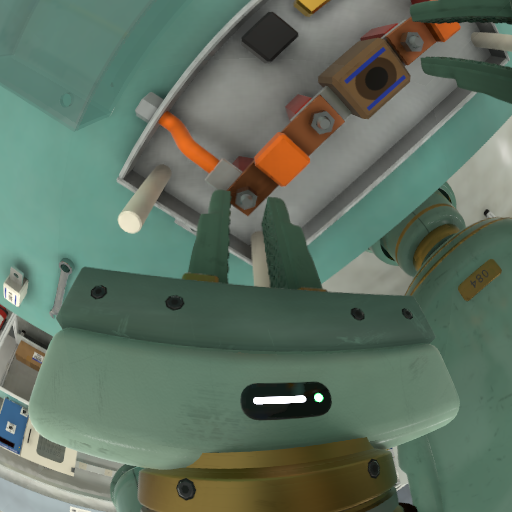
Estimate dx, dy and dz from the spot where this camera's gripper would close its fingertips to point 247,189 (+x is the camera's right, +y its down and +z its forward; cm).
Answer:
(0.0, -1.3, 0.7)

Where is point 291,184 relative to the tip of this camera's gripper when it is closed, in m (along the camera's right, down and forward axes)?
(0.037, -0.034, 0.063)

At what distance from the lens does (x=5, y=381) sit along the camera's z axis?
54.25 inches

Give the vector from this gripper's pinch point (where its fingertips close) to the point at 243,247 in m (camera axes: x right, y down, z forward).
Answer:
(-0.006, 0.021, 0.093)

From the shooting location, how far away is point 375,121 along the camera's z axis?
0.175 meters

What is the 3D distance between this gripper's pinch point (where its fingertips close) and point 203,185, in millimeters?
78

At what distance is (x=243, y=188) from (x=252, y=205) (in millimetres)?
13

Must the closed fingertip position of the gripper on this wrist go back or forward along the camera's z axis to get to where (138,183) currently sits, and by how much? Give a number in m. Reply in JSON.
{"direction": "forward", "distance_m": 0.038}

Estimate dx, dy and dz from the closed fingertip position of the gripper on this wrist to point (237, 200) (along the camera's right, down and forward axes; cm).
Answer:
(-0.6, -0.7, 1.1)

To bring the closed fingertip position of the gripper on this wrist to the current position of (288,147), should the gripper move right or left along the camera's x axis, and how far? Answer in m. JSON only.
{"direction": "right", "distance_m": 0.025}

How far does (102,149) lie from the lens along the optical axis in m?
0.180

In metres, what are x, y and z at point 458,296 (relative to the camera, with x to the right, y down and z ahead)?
(0.237, 0.047, 0.225)

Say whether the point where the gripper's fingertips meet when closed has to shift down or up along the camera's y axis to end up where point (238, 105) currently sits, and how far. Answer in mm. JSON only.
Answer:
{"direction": "up", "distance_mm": 85}

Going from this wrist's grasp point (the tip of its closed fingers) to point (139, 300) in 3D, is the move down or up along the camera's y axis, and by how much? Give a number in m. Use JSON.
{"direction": "down", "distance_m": 0.040}

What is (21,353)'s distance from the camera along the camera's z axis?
1.495 meters

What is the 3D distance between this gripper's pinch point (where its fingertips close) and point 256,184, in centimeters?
2.2

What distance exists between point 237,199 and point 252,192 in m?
0.011

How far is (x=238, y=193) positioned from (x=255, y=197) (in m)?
0.011

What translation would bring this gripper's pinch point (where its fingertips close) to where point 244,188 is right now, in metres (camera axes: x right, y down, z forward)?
(-0.002, -0.015, 0.010)

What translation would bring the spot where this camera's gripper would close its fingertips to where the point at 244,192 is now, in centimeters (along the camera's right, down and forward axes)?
(-0.2, -1.2, 0.7)
